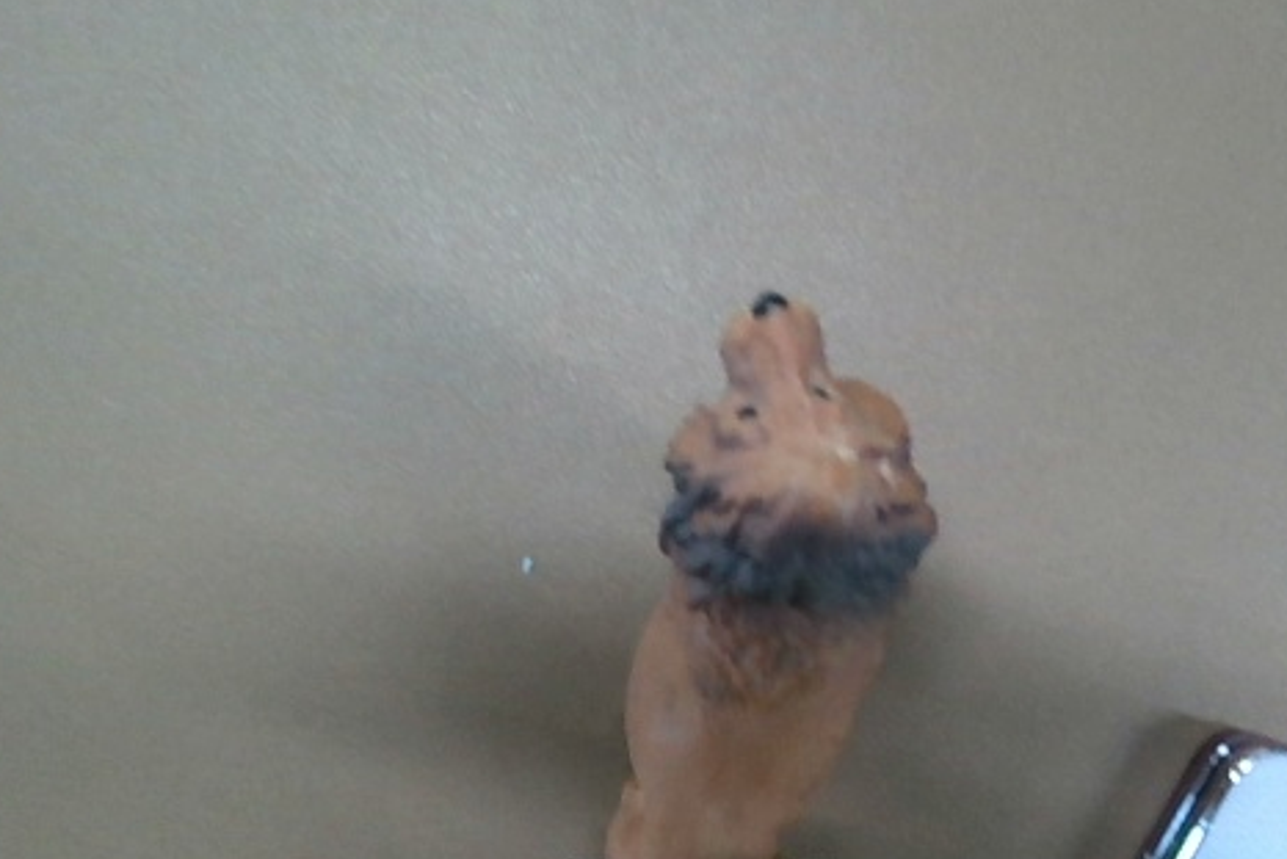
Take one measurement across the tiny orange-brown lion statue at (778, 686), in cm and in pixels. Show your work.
Actual size ≈ 2.8 cm
Edges: (645, 635), (853, 715)
Size in pixels = √((853 − 645)² + (715 − 635)²) = 223 px
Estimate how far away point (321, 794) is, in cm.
18.7
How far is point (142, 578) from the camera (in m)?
0.18
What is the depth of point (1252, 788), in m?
0.18
